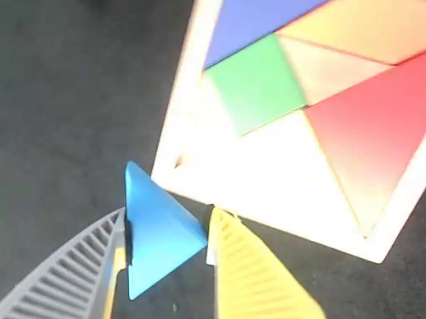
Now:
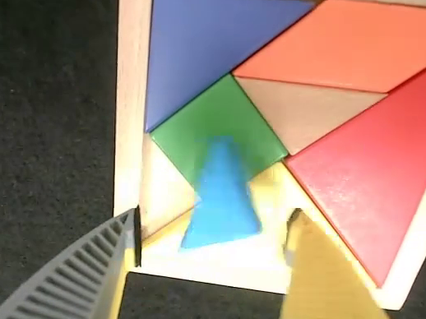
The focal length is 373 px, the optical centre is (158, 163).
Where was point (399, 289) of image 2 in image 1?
[385, 240]
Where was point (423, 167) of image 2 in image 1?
[419, 129]
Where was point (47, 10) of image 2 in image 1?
out of view
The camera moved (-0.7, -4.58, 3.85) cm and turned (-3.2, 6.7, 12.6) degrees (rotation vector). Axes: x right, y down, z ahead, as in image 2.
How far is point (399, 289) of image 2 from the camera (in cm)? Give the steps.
Match in image 1: (385, 240)
Lens distortion: small
Without the rotation = (385, 240) rotated by (3.2, -6.7, -12.6) degrees = (336, 171)
Shift in y = 171 - 289 = -118 px
Pixels from centre = 171 - 163 = 8 px
Depth = (focal length × move down - pixels from centre × move ahead) / shift = (373 × (-4.58) - 8 × 3.85) / (-118) = (-1708.34 - 30.8) / (-118) = -1739.14 / (-118) = 14.7 cm
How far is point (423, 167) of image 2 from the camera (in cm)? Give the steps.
Match in image 1: (419, 129)
Lens distortion: small
Without the rotation = (419, 129) rotated by (3.2, -6.7, -12.6) degrees = (347, 63)
Shift in y = 63 - 167 = -104 px
Pixels from centre = 63 - 163 = -100 px
Depth = (focal length × move down - pixels from centre × move ahead) / shift = (373 × (-4.58) - (-100) × 3.85) / (-104) = (-1708.34 - (-385)) / (-104) = -1323.34 / (-104) = 12.7 cm
